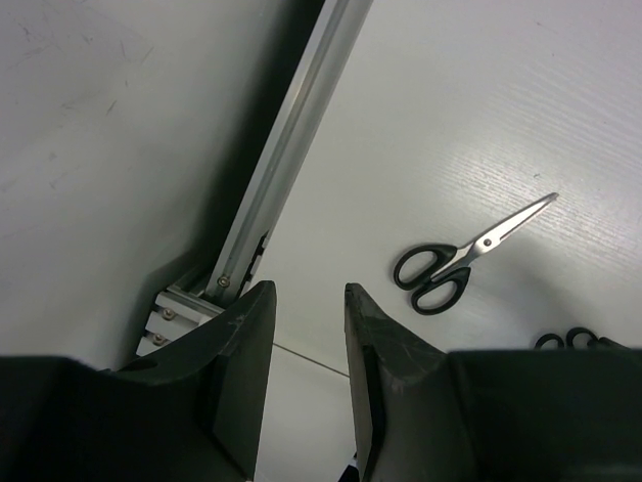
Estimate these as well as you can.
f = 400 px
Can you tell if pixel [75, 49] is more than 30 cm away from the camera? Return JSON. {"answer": false}
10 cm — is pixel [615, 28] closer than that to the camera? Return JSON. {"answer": false}
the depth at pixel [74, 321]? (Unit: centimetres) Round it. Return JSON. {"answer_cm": 30}
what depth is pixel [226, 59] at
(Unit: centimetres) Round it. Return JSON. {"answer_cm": 34}
